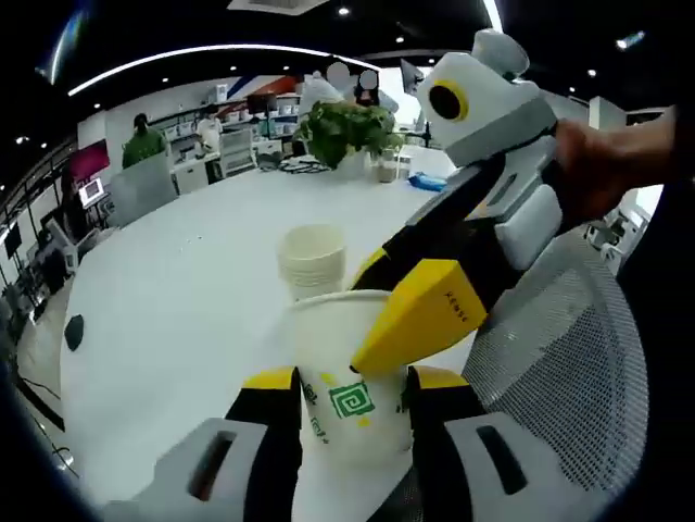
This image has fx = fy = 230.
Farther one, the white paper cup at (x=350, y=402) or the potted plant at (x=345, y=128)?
The potted plant
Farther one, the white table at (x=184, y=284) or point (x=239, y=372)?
The white table at (x=184, y=284)
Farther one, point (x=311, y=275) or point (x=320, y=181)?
Point (x=320, y=181)
